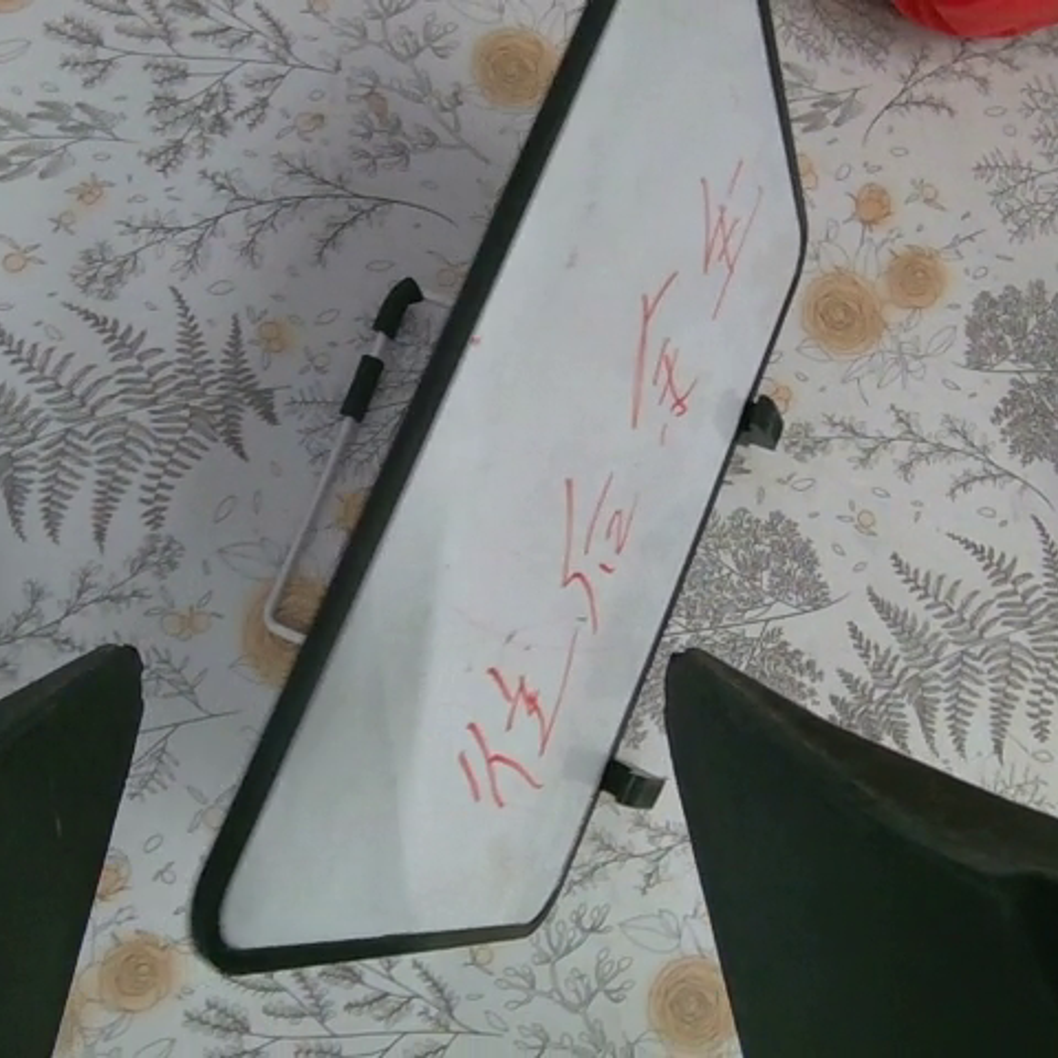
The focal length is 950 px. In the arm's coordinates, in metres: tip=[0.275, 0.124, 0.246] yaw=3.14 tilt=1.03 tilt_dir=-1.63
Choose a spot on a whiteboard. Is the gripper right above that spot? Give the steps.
Whiteboard: at (437, 743)
Spot straight below the gripper: (378, 670)
Offset right in the picture: about 0.018 m
Offset up in the picture: about -0.018 m
Picture right, in the arm's axes = (cos(yaw), sin(yaw)) = (cos(3.14), sin(3.14)) = (-1.000, 0.002)
Picture up, in the arm's axes = (-sin(yaw), cos(yaw)) = (-0.002, -1.000)
Move = offset right * picture right + offset up * picture up = 0.018 * (-1.000, 0.002) + (-0.018) * (-0.002, -1.000) = (-0.018, 0.018) m
Goal = tip + move = (0.275, 0.124) + (-0.018, 0.018) = (0.257, 0.142) m
Length of the move = sqrt((-0.018)^2 + 0.018^2) = 0.025 m
Lined up (within 0.02 m)? 0.025 >= 0.02, so no
